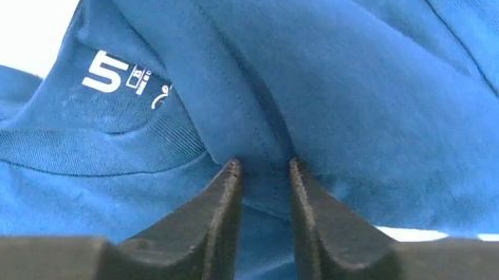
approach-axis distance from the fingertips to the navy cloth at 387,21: 3 cm
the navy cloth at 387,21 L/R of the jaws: right
